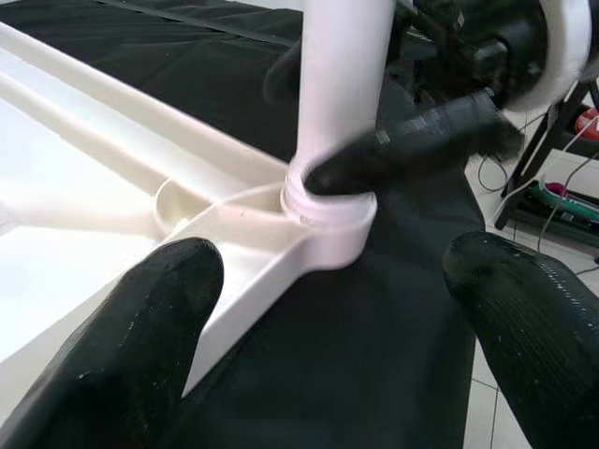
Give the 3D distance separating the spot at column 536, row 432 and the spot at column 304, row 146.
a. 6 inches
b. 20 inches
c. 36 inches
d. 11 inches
a
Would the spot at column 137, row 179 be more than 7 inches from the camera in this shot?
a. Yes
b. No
a
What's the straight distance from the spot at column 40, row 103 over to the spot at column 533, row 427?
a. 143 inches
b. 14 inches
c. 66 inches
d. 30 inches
b
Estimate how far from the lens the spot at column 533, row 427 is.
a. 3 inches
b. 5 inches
a
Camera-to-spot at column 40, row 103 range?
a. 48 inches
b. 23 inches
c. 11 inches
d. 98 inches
c
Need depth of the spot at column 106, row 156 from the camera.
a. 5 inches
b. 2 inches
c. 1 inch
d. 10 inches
d
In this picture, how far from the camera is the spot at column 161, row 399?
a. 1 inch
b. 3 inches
b
